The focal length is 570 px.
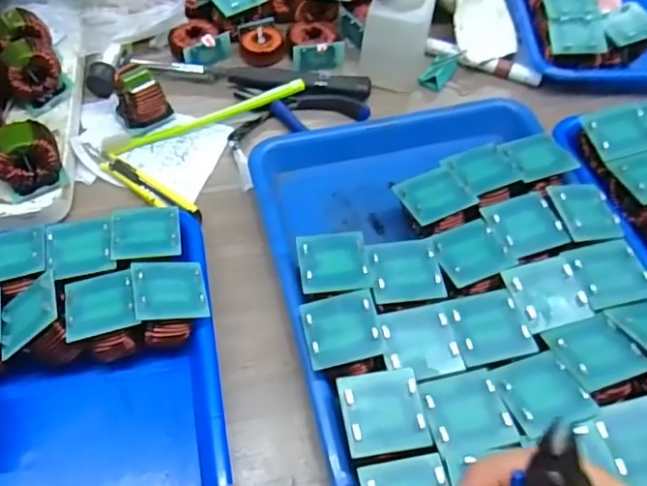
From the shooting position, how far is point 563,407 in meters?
0.340

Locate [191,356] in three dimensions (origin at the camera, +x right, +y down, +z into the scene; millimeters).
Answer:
(-90, 77, 384)

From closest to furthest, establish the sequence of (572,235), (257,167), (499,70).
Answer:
1. (572,235)
2. (257,167)
3. (499,70)

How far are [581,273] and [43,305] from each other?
0.353 m

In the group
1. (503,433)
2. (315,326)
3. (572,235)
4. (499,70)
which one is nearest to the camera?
(503,433)

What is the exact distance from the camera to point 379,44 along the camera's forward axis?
0.525 meters

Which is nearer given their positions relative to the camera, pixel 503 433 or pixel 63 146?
pixel 503 433

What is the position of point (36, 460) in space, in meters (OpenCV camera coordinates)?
(-0.182, 0.138, 0.353)

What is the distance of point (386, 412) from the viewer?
0.336 metres

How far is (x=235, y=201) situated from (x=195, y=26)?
215mm

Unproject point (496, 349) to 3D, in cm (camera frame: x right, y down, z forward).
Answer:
(10.5, 6.5, 36.1)

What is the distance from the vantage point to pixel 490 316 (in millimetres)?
374

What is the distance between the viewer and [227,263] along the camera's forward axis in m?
0.448

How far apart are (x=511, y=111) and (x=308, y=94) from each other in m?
0.183

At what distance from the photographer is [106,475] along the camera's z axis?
0.349 meters

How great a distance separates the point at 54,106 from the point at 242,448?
0.335m

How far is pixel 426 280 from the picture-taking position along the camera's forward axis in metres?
0.387

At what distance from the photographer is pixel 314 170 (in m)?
0.497

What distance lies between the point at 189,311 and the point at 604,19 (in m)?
0.486

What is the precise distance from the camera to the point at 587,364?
1.173 feet

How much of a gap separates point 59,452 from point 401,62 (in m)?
0.428

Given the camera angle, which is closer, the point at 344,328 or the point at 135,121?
the point at 344,328

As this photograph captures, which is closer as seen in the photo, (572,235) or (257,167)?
(572,235)
